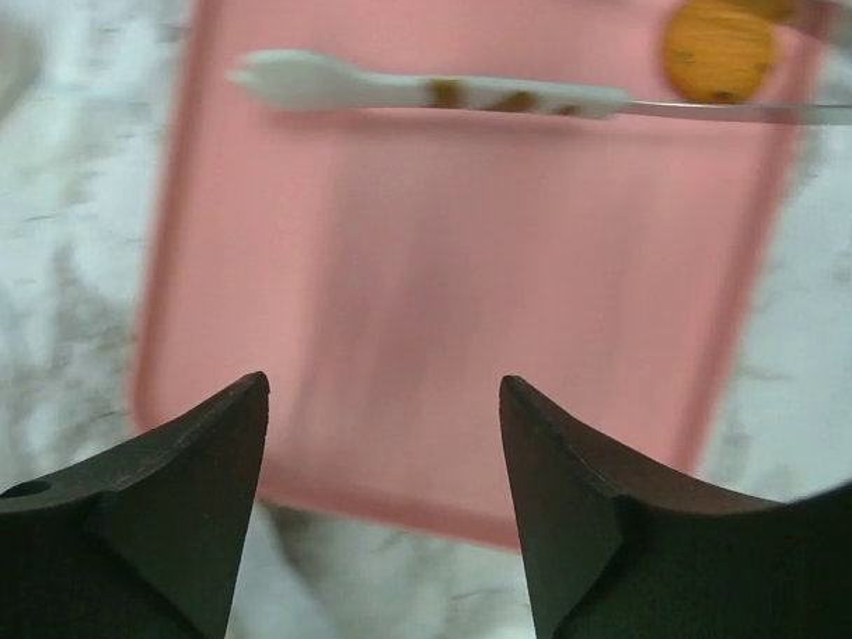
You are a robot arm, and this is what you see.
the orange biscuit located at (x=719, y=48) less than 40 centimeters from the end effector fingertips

Yes

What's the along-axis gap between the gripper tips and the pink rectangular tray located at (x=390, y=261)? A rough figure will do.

0.07 meters

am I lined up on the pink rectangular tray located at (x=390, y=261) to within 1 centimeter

No

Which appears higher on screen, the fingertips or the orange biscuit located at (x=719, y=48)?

The orange biscuit located at (x=719, y=48)

